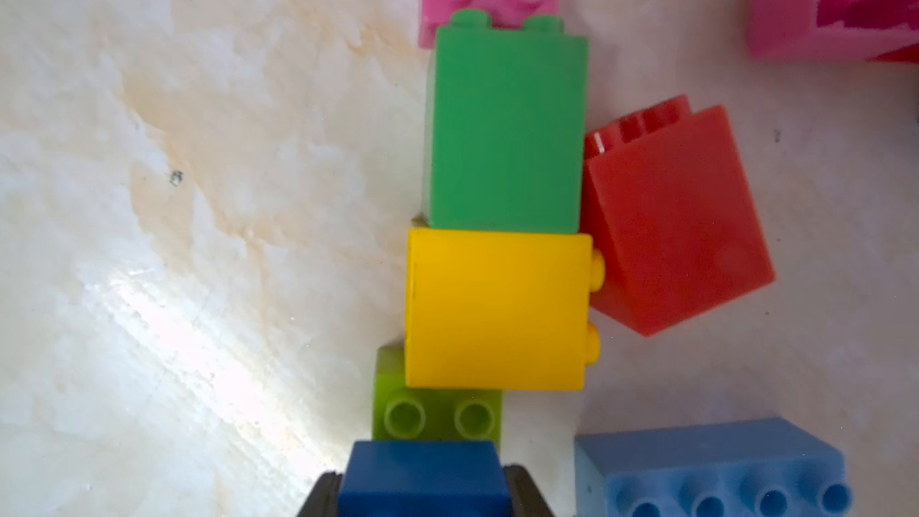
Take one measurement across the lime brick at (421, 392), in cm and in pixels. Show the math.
Physical size ≈ 3.0 cm
Edge pixels: (374, 391), (502, 395)
Size in the image = √((502 - 374)² + (395 - 391)²) = 128 px
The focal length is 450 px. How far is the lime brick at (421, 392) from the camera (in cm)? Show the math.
Depth = focal length × physical size / size in the image = 450 × 3.0 / 128 = 10.5 cm
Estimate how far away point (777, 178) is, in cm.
13.0
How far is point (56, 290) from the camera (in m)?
0.12
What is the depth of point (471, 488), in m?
0.08
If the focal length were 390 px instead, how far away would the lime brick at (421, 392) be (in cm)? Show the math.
Depth = focal length × physical size / size in the image = 390 × 3.0 / 128 = 9.1 cm
